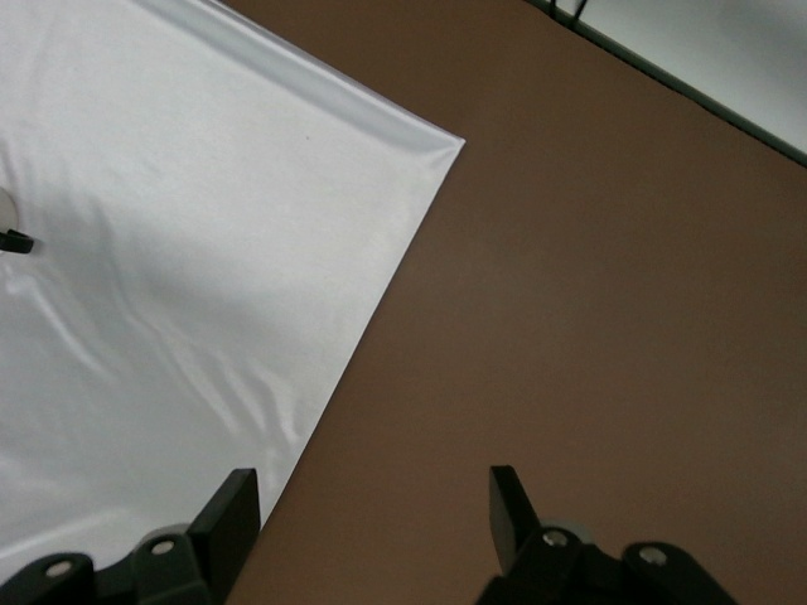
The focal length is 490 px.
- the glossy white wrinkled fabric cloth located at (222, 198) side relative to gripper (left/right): left
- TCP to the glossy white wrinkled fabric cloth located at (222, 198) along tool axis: 372 mm
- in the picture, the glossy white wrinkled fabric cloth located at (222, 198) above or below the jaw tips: above
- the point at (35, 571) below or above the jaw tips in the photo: below
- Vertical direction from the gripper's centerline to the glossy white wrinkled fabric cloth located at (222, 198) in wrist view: up
